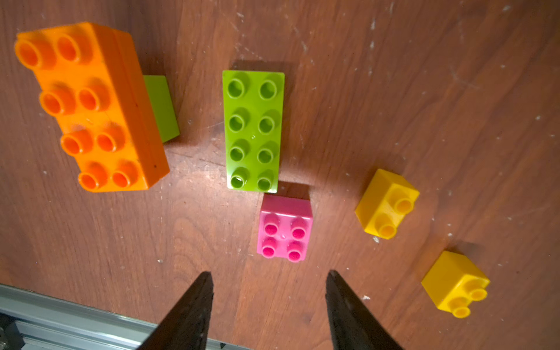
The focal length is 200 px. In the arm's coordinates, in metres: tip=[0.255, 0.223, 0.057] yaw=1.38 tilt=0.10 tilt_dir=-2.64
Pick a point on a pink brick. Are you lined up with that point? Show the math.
Pink brick: pixel (284, 228)
Spot straight below the gripper: (275, 244)
Error right in the image: about 0.005 m
Error up in the image: about 0.010 m
Image right, in the arm's axes = (cos(yaw), sin(yaw)) = (cos(1.38), sin(1.38)) = (0.190, 0.982)
Image up, in the arm's axes = (-sin(yaw), cos(yaw)) = (-0.982, 0.190)
Move = error right * image right + error up * image up = 0.005 * (0.190, 0.982) + 0.010 * (-0.982, 0.190) = (-0.009, 0.007) m
New position = tip + move = (0.255, 0.223) + (-0.009, 0.007) = (0.246, 0.230) m
Distance to move = sqrt((-0.009)^2 + 0.007^2) = 0.011 m
Lined up (within 0.02 m)? 0.011 < 0.02, so yes
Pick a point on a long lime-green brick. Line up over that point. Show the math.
Long lime-green brick: pixel (253, 130)
Spot straight below the gripper: (275, 244)
Error right in the image: about -0.013 m
Error up in the image: about 0.063 m
Image right, in the arm's axes = (cos(yaw), sin(yaw)) = (cos(1.38), sin(1.38)) = (0.190, 0.982)
Image up, in the arm's axes = (-sin(yaw), cos(yaw)) = (-0.982, 0.190)
Move = error right * image right + error up * image up = -0.013 * (0.190, 0.982) + 0.063 * (-0.982, 0.190) = (-0.064, -0.001) m
New position = tip + move = (0.255, 0.223) + (-0.064, -0.001) = (0.191, 0.222) m
Distance to move = sqrt((-0.064)^2 + (-0.001)^2) = 0.064 m
Already lined up (within 0.02 m)? 0.064 >= 0.02, so no
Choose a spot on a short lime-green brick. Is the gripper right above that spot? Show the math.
Short lime-green brick: pixel (160, 105)
Spot straight below the gripper: (275, 244)
Error right in the image: about -0.063 m
Error up in the image: about 0.073 m
Image right, in the arm's axes = (cos(yaw), sin(yaw)) = (cos(1.38), sin(1.38)) = (0.190, 0.982)
Image up, in the arm's axes = (-sin(yaw), cos(yaw)) = (-0.982, 0.190)
Move = error right * image right + error up * image up = -0.063 * (0.190, 0.982) + 0.073 * (-0.982, 0.190) = (-0.084, -0.048) m
New position = tip + move = (0.255, 0.223) + (-0.084, -0.048) = (0.171, 0.175) m
Distance to move = sqrt((-0.084)^2 + (-0.048)^2) = 0.097 m
Lined up (within 0.02 m)? 0.097 >= 0.02, so no
